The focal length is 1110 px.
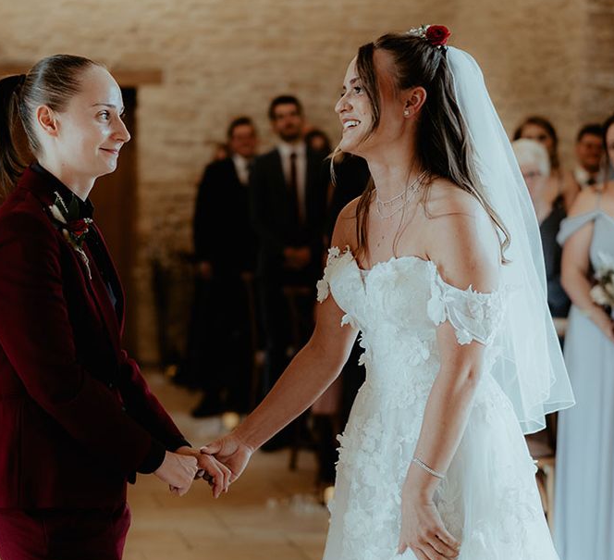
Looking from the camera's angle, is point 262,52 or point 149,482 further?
point 262,52

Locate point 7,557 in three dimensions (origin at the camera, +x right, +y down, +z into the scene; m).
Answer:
(-0.54, 0.50, 2.02)

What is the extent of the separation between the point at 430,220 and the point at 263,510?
3370 millimetres

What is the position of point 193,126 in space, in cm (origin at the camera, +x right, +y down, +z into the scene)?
(-104, -141, 1019)

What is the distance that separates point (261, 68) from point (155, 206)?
63.1 inches

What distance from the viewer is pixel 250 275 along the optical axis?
680 centimetres

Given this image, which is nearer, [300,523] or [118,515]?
[118,515]

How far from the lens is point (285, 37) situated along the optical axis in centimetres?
1026

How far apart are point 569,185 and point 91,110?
5.12m

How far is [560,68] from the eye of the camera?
7.93 m

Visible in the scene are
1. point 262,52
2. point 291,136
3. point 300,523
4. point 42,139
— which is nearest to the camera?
point 42,139

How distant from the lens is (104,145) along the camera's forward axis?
2106 millimetres

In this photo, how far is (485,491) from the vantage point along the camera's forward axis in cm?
221

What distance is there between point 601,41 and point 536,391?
5.58 meters

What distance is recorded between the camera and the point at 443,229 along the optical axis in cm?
214

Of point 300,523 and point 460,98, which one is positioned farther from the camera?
point 300,523

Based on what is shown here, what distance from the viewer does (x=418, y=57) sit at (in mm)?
2227

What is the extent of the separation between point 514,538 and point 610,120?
242cm

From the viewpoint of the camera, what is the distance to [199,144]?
33.5 feet

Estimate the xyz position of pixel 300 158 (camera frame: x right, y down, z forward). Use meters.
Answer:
(-0.04, -0.74, 6.79)

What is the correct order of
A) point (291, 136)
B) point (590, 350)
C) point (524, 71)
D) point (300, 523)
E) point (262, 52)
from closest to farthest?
point (590, 350) → point (300, 523) → point (291, 136) → point (524, 71) → point (262, 52)

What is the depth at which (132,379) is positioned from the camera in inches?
90.1

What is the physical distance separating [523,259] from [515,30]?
21.5 feet
